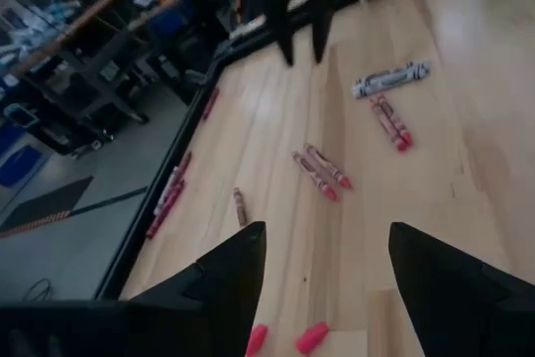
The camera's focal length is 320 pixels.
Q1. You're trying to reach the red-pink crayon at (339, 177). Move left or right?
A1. right

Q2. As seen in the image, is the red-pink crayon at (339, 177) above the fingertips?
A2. yes

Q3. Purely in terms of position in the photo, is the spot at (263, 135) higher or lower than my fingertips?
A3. higher

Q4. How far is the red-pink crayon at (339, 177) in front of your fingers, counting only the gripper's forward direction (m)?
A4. roughly 0.192 metres

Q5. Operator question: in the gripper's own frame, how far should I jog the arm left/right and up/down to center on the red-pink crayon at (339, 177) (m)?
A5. right 0.021 metres, down 0.045 metres

